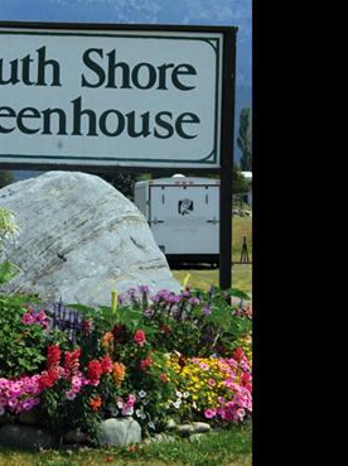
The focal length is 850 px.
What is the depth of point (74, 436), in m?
6.22
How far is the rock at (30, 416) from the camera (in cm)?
626.6
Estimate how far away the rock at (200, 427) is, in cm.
675.8
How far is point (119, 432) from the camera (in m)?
6.26
